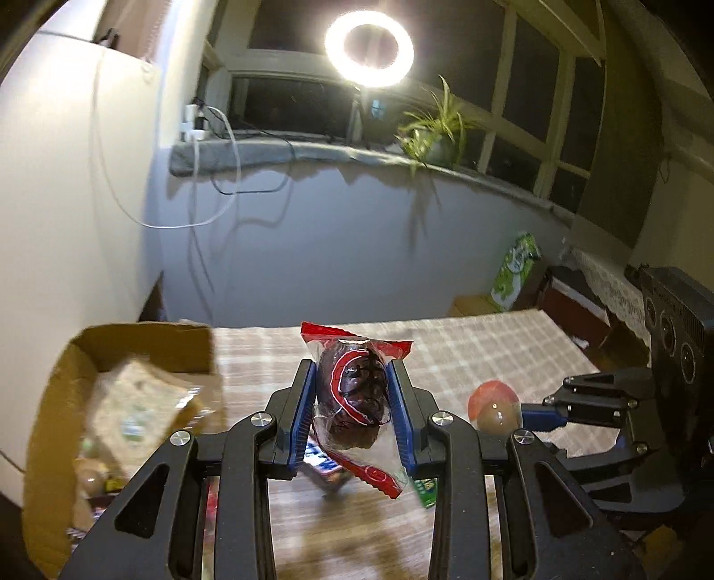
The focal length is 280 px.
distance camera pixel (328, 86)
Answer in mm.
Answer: 1045 mm.
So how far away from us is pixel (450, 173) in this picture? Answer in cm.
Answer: 68.8 cm.
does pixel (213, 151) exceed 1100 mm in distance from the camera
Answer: No.
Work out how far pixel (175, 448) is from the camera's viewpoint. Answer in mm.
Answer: 59 mm.
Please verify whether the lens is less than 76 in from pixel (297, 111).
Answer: Yes.
